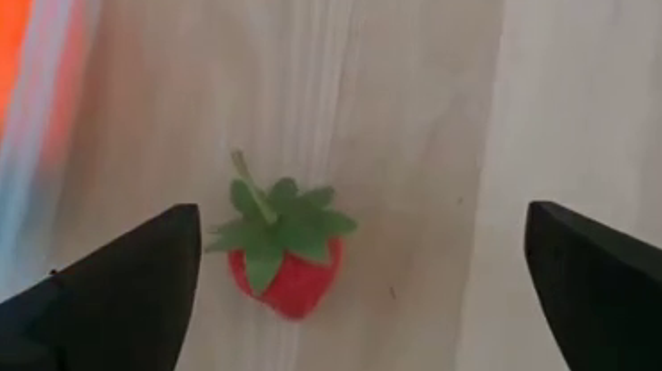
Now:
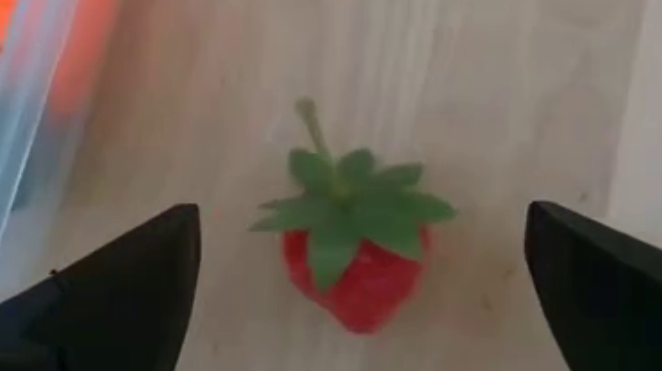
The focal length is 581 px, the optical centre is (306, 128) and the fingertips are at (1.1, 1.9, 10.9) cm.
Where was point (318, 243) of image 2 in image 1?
[252, 259]
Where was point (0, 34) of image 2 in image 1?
[2, 113]
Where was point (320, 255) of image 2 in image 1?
[254, 268]
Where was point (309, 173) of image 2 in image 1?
[245, 202]
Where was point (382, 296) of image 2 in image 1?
[307, 293]
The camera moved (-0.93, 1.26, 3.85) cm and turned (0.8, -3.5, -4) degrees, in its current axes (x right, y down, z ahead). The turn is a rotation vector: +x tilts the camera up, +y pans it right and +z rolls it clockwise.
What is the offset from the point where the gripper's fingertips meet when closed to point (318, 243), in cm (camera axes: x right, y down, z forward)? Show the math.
Match in image 1: (252, 259)
Lens distortion: small
Without the rotation = (252, 259) rotated by (-0.8, 3.5, 4) degrees = (278, 264)
Parallax in x = 278 − 318 = -40 px
Pixels from centre = 278 − 306 = -28 px
Depth = (focal length × move right − pixels from centre × move ahead) / parallax = (581 × (-0.93) − (-28) × 3.85) / (-40) = (-540.33 − (-107.8)) / (-40) = -432.53 / (-40) = 10.8 cm
Right of the camera = (x − centre x) × depth / focal length = (318 − 306) × 10.8 / 581 = 0.2 cm
Down from the camera = (y − centre y) × depth / focal length = (243 − 128) × 10.8 / 581 = 2.1 cm
From the fingertips = (right, down, depth) − fingertips = (0.2, 2.1, 10.8) − (1.1, 1.9, 10.9) = (-0.9, 0.2, -0.1) cm
Between the fingers? yes
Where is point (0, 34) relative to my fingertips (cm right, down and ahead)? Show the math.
Match in image 1: (2, 113)
Lens distortion: small
Without the rotation = (2, 113) rotated by (-0.8, 3.5, 4) degrees = (47, 102)
Parallax in y = 102 − 34 = 68 px
Pixels from centre = 102 − 128 = -26 px
Depth = (focal length × move down − pixels from centre × move ahead) / parallax = (581 × 1.26 − (-26) × 3.85) / 68 = (732.06 − (-100.1)) / 68 = 832.16 / 68 = 12.2 cm
Right of the camera = (x − centre x) × depth / focal length = (0 − 306) × 12.2 / 581 = -6.4 cm
Down from the camera = (y − centre y) × depth / focal length = (34 − 128) × 12.2 / 581 = -2.0 cm
From the fingertips = (right, down, depth) − fingertips = (-6.4, -2.0, 12.2) − (1.1, 1.9, 10.9) = (-7.5, -3.9, 1.3) cm
Between the fingers? no
